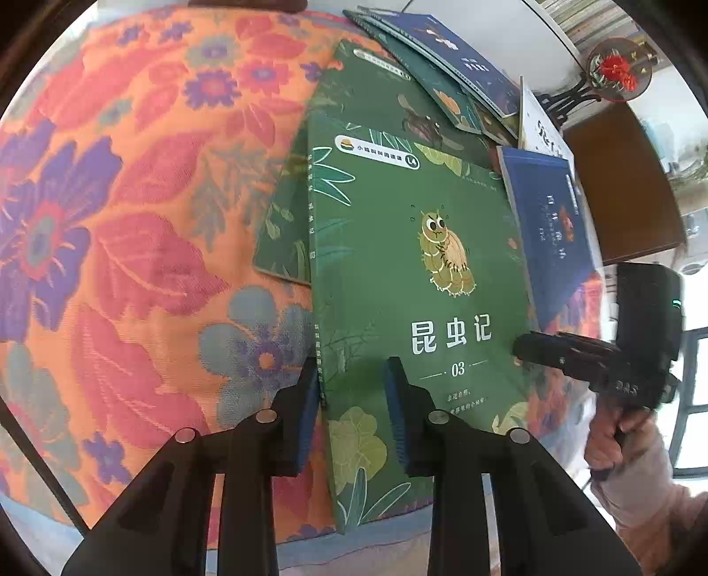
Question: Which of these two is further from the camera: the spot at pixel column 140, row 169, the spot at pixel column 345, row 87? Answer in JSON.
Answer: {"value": "spot at pixel column 345, row 87"}

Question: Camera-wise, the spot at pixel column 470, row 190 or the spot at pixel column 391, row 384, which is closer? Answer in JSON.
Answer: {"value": "spot at pixel column 391, row 384"}

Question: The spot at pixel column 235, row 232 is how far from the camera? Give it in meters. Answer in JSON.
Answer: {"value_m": 0.113}

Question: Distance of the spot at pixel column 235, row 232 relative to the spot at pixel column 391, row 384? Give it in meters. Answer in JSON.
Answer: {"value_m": 0.093}

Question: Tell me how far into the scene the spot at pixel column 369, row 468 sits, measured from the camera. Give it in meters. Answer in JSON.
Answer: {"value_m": 0.111}

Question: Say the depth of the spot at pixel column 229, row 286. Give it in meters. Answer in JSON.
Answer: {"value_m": 0.109}

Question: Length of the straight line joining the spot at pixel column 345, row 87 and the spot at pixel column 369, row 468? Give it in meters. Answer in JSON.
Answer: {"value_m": 0.236}

